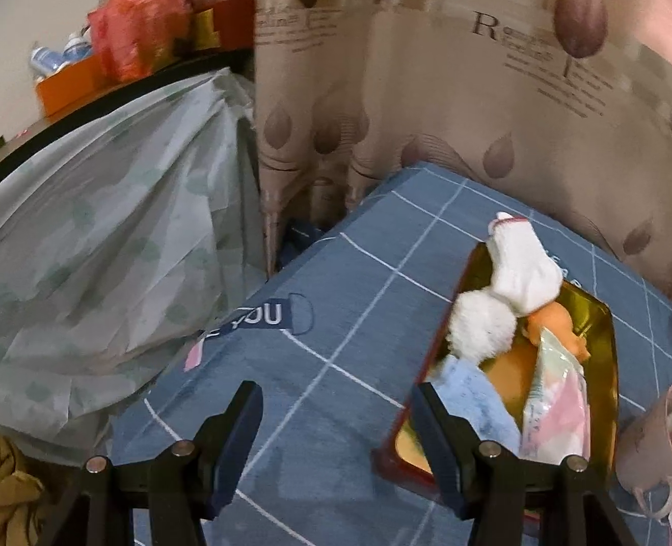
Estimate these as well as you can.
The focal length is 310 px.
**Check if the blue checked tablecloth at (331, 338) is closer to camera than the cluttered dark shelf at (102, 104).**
Yes.

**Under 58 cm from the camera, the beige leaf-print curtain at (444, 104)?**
Yes.

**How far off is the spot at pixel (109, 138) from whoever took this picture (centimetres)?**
39 cm.

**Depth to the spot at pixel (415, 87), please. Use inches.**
17 in.

